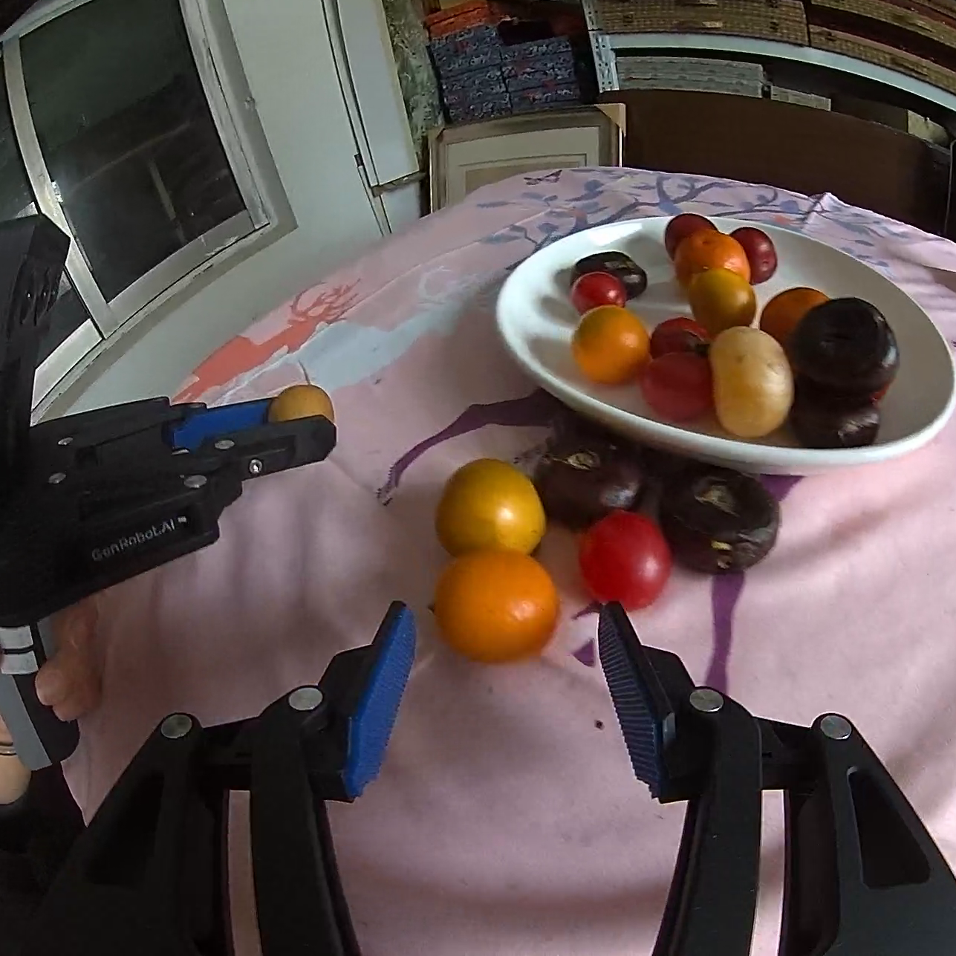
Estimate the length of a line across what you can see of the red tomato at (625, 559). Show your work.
Actual size ≈ 3.0 cm
Opposite edges: (579, 546), (670, 572)
Size in pixels = √((670 − 579)² + (572 − 546)²) = 95 px
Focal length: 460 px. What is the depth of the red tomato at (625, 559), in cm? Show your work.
Depth = focal length × actual size / size in pixels = 460 × 3.0 / 95 = 14.5 cm
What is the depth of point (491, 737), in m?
0.123
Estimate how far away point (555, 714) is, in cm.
12.5
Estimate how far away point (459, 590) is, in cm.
12.2
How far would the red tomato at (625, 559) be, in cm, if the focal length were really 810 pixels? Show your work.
Depth = focal length × actual size / size in pixels = 810 × 3.0 / 95 = 25.6 cm
